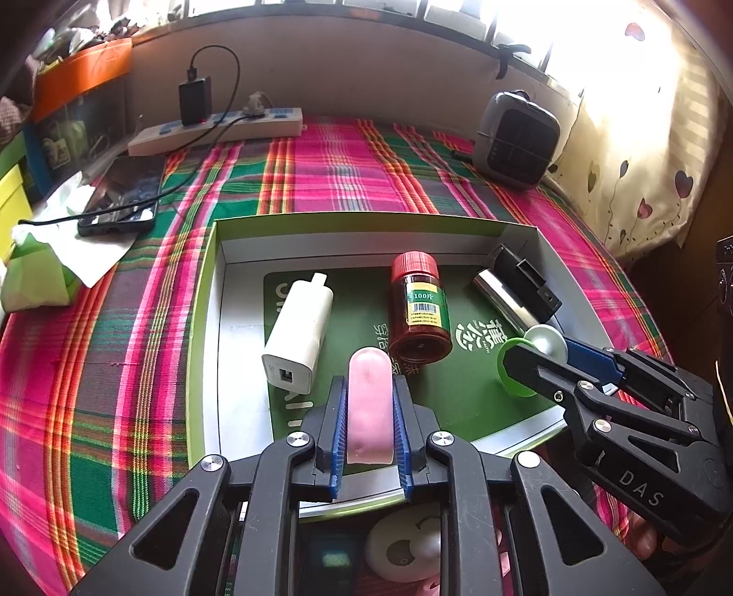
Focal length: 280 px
[request] camera frame is x right, y down, z forward. where is the brown jar, in cm?
[reply] (2.4, -0.1, 12.8)
[request] How many cm is the white charger from the camera along each axis? The axes are x right, y down, z forward; give signed x, y, z.
[reply] (-2.6, 1.0, 10.4)
[request] Relative to the camera, where is the phone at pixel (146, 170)? Axes are x right, y down, z forward; units are cm.
[reply] (-23.2, -14.9, 20.2)
[request] Measured from the camera, what are the coordinates of the power strip along x right, y down, z forward? Please use cm.
[reply] (-11.0, -24.1, 28.5)
